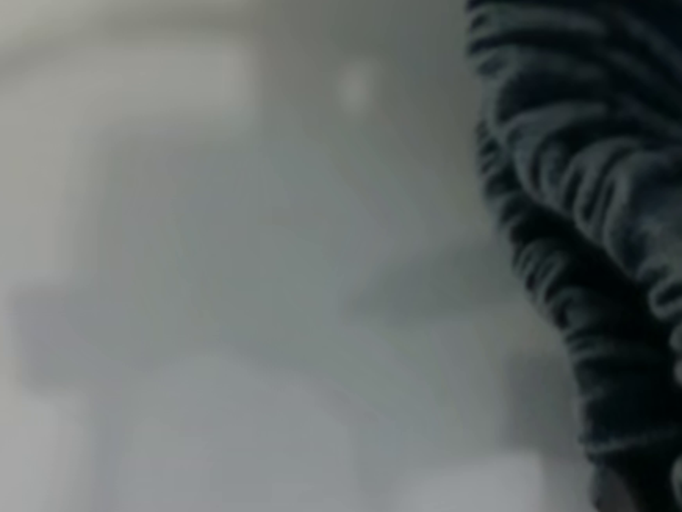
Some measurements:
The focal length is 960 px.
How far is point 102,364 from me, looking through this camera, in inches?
The camera is 7.5 inches from point 102,364.

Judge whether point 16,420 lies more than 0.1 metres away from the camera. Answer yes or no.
Yes

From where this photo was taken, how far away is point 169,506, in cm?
I'd estimate 19.4 centimetres.

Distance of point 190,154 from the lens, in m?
Looks like 0.182 metres.

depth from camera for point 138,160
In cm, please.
The depth is 18.2 centimetres.

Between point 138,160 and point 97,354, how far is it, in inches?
Close to 1.6 inches.

